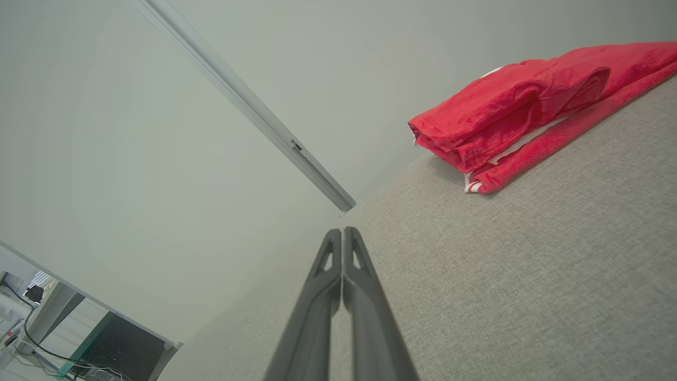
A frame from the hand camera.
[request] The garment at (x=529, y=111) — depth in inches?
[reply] 9.3 inches
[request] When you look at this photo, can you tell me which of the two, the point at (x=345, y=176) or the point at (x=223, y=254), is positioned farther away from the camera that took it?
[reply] the point at (x=223, y=254)
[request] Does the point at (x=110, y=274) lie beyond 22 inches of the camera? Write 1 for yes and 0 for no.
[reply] 1
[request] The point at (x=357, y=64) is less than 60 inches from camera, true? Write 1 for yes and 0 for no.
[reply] 1
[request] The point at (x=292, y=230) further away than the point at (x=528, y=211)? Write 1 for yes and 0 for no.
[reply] 1
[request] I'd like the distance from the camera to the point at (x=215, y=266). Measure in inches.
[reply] 36.5 inches
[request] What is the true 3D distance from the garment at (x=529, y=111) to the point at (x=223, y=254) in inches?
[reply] 36.0 inches
